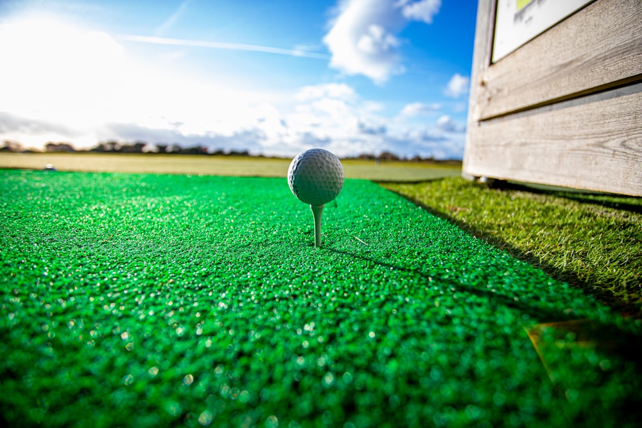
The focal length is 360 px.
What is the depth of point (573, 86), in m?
0.374
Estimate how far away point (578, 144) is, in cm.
37.4
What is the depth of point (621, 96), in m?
0.324
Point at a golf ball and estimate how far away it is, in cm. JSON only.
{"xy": [315, 176], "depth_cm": 26.1}
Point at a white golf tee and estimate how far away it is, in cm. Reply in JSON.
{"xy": [317, 223], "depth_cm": 27.2}
